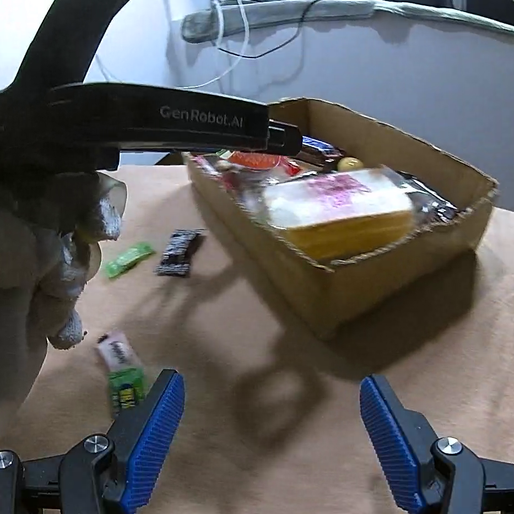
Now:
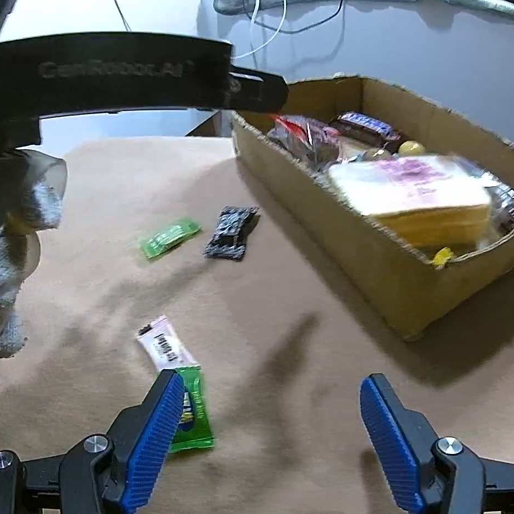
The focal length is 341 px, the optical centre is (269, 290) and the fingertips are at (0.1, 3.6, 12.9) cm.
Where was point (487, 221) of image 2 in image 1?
[410, 226]
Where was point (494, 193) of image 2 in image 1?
[418, 198]
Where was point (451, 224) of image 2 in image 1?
[369, 231]
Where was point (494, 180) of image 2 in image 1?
[421, 187]
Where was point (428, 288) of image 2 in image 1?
[329, 291]
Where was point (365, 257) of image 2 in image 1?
[280, 266]
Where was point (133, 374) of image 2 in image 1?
[93, 376]
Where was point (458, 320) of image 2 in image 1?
[381, 319]
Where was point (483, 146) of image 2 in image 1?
[415, 155]
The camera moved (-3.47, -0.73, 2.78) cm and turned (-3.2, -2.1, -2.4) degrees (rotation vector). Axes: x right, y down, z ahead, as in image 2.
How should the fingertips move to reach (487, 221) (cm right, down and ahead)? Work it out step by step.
Match in image 1: (410, 226)
Lens distortion: too large to triangulate
Estimated depth ≈ 18.5 cm
Right of the camera ≈ 14.2 cm
Down from the camera ≈ -4.5 cm
From the fingertips = (right, down, depth) − fingertips = (14.2, -4.5, 18.5) − (0.1, 3.6, 12.9) = (14.1, -8.1, 5.6) cm
Between the fingers? no
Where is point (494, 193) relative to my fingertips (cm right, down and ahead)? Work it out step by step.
Match in image 1: (418, 198)
Lens distortion: too large to triangulate
Estimated depth ≈ 18.3 cm
Right of the camera ≈ 14.9 cm
Down from the camera ≈ -6.4 cm
From the fingertips = (right, down, depth) − fingertips = (14.9, -6.4, 18.3) − (0.1, 3.6, 12.9) = (14.8, -10.0, 5.4) cm
Between the fingers? no
